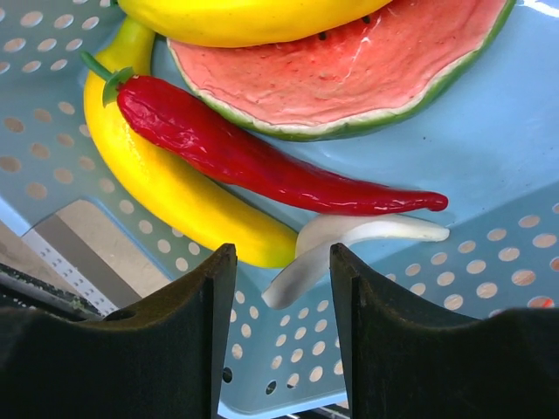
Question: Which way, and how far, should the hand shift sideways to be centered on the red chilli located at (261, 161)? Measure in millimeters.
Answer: Left 10 millimeters.

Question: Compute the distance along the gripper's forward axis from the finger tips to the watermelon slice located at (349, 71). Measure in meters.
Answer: Roughly 0.051 meters.

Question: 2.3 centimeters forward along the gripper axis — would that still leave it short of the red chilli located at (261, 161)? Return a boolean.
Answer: True

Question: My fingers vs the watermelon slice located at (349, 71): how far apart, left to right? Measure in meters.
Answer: Right 0.027 meters.

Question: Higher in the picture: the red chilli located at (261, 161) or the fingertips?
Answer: The red chilli located at (261, 161).

